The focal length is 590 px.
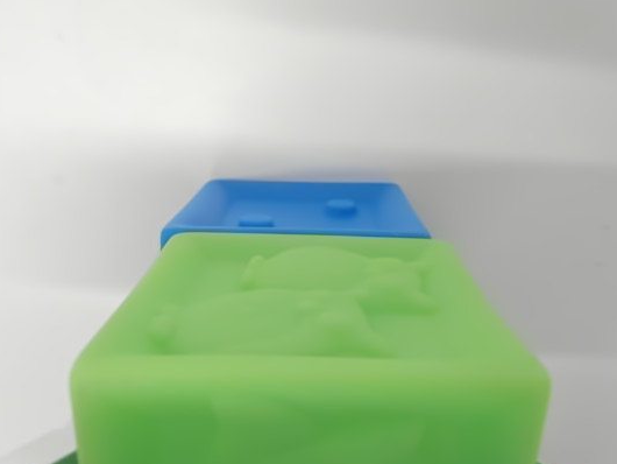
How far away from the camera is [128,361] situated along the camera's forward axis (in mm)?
70

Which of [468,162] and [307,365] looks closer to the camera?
[307,365]

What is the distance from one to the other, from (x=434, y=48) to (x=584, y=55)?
3.9cm

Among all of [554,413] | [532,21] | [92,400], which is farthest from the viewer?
[554,413]

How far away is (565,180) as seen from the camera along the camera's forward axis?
0.164 metres

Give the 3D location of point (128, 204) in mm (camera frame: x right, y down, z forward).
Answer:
(-51, -8, 168)

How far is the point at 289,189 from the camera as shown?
15.6cm

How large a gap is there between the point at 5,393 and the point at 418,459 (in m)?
0.158

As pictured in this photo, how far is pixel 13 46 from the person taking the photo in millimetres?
158

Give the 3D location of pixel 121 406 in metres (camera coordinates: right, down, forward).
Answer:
(-0.021, 0.020, 0.068)

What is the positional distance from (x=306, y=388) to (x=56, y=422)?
149mm

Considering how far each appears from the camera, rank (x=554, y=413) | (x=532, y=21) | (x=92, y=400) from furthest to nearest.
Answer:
1. (x=554, y=413)
2. (x=532, y=21)
3. (x=92, y=400)

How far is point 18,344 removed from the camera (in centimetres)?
18.1

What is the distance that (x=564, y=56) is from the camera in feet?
0.508

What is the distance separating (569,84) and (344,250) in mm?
94

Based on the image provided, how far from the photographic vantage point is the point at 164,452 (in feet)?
0.231

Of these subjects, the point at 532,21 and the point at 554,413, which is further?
the point at 554,413

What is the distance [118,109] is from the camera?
0.529 feet

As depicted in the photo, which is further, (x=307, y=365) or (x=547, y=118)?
(x=547, y=118)

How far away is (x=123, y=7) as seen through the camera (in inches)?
6.08

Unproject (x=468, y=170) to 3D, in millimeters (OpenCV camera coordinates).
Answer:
(44, -17, 163)

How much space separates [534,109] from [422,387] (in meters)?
0.113

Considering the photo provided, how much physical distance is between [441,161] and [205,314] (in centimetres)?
10.3
